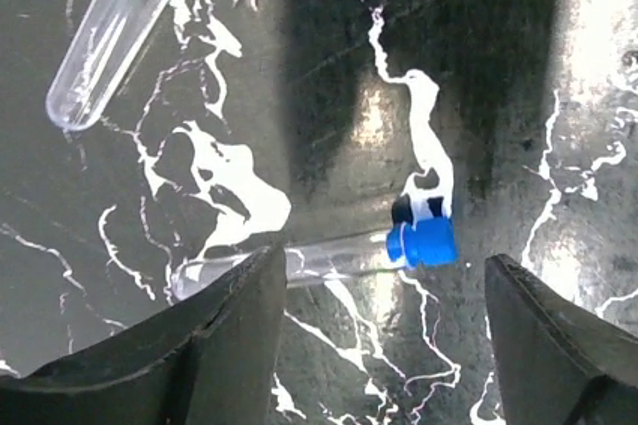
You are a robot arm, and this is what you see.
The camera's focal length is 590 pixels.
What is the Euclidean distance from the gripper fingertips to the blue cap at <428, 244>?
Answer: 0.4 inches
